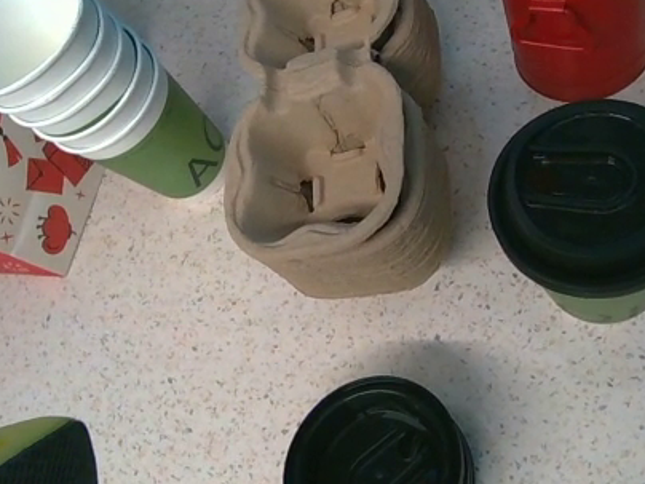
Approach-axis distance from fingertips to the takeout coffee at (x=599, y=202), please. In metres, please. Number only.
0.16
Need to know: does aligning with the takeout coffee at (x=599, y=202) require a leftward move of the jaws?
No
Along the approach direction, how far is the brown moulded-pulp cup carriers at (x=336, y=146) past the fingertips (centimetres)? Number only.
27
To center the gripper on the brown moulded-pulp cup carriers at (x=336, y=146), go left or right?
left
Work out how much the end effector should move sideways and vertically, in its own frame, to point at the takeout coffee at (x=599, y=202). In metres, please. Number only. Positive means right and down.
0.08, 0.03
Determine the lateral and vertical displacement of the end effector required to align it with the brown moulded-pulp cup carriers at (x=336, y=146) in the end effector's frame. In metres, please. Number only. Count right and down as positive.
-0.03, 0.05
